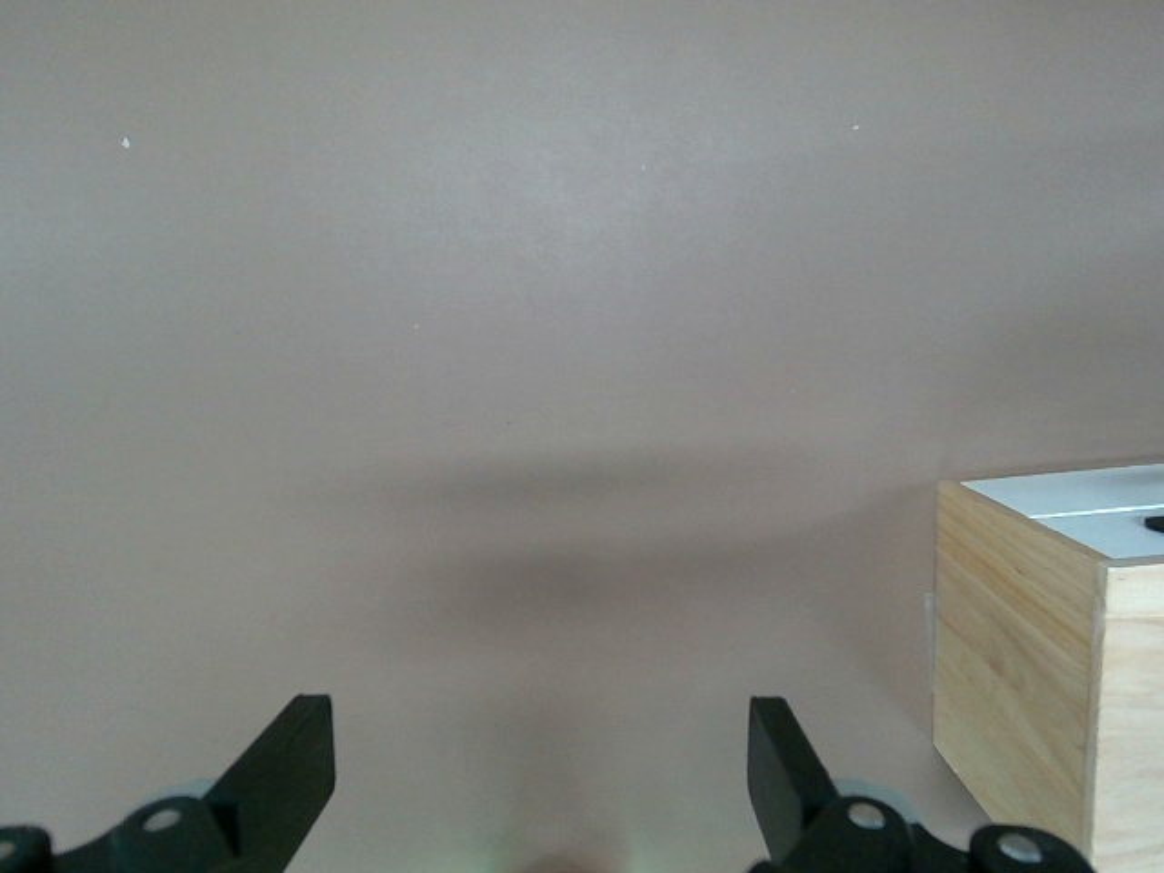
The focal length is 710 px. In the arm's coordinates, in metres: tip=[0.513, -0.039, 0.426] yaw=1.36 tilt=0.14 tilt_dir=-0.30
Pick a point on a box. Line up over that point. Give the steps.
Box: at (1048, 608)
Spot straight below the gripper: (580, 402)
Gap right in the image ≈ 0.309 m
Gap up in the image ≈ -0.118 m
Image right, in the arm's axes = (cos(yaw), sin(yaw)) = (cos(1.36), sin(1.36)) = (0.209, 0.978)
Image up, in the arm's axes = (-sin(yaw), cos(yaw)) = (-0.978, 0.209)
Move = gap right * image right + gap up * image up = 0.309 * (0.209, 0.978) + (-0.118) * (-0.978, 0.209) = (0.180, 0.278) m
New position = tip + move = (0.513, -0.039) + (0.180, 0.278) = (0.693, 0.239) m
Length of the move = sqrt(0.180^2 + 0.278^2) = 0.331 m
Lined up before moving (within 0.02 m)? 0.331 >= 0.02, so no
